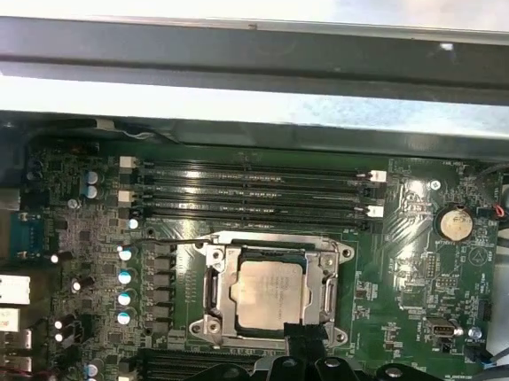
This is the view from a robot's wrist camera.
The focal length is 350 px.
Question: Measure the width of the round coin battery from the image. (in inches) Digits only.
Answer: 0.9

